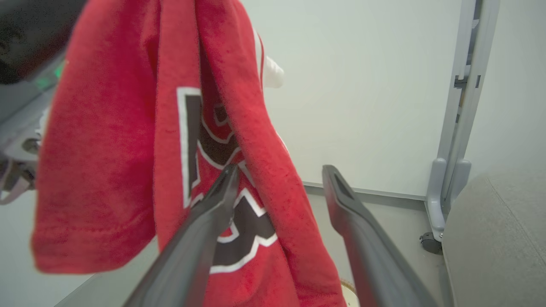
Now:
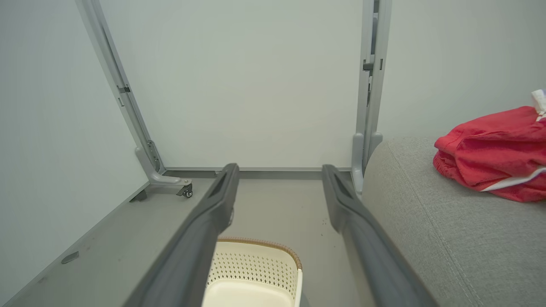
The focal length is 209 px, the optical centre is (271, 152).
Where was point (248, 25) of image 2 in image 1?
[321, 37]
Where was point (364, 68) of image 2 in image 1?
[456, 84]
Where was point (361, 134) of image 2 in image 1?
[443, 160]
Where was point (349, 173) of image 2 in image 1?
[422, 202]
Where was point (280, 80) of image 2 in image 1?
[350, 94]
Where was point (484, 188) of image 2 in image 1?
out of view
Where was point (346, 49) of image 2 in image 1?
[434, 62]
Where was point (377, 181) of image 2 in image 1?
[476, 225]
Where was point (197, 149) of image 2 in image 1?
hidden
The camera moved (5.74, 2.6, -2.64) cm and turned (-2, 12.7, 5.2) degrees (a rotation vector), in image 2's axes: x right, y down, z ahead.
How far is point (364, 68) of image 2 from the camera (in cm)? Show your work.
Match in image 1: (456, 84)
Lens distortion: too large to triangulate
Depth by eye ≈ 71.2 cm
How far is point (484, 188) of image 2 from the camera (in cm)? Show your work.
Match in image 1: out of view, so can't triangulate
Depth by eye ≈ 28.1 cm
